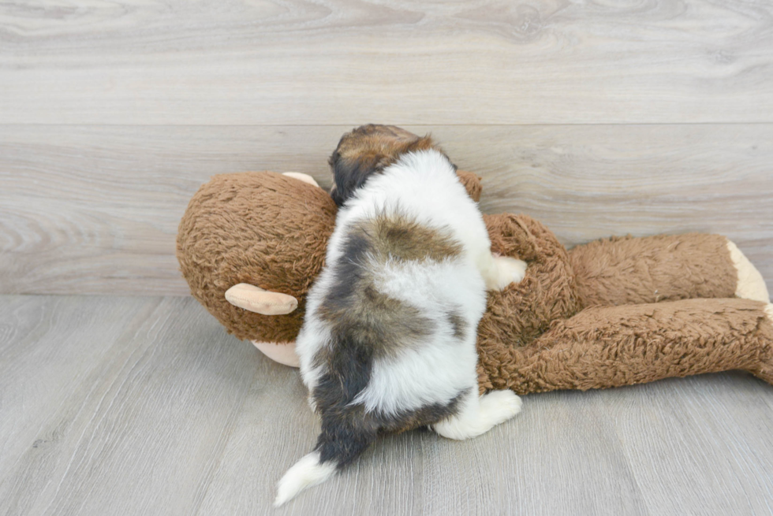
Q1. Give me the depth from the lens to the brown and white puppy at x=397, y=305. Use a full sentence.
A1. From the lens, the brown and white puppy at x=397, y=305 is about 44.4 cm away.

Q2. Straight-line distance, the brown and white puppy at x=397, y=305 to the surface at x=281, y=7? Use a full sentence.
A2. distance from the brown and white puppy at x=397, y=305 to the surface at x=281, y=7 is roughly 27.3 cm

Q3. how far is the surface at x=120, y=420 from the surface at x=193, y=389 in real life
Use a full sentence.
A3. In the real scene, the surface at x=193, y=389 and the surface at x=120, y=420 are separated by 6.1 cm, point to point.

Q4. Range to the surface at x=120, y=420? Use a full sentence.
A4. The z-distance from the camera to the surface at x=120, y=420 is 51.4 cm.

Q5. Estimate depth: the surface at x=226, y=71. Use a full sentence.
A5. Looking through the camera, the surface at x=226, y=71 is about 55.7 cm away.

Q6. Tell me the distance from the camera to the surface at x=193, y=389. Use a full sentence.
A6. The distance between the lens and the surface at x=193, y=389 is 54.3 cm.

